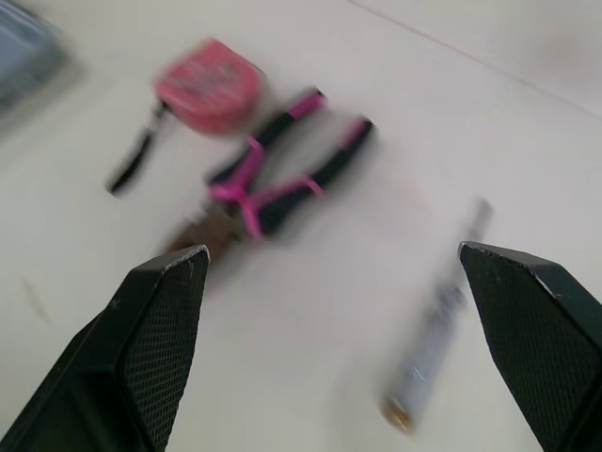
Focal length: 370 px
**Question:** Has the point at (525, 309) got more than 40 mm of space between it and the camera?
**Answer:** Yes.

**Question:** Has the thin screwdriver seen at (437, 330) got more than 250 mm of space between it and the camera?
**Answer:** No.

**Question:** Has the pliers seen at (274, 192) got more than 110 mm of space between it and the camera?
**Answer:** Yes.

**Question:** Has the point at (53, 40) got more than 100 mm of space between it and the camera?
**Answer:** Yes.

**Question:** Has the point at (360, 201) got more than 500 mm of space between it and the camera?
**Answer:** No.

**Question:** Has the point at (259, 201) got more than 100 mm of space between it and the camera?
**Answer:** Yes.

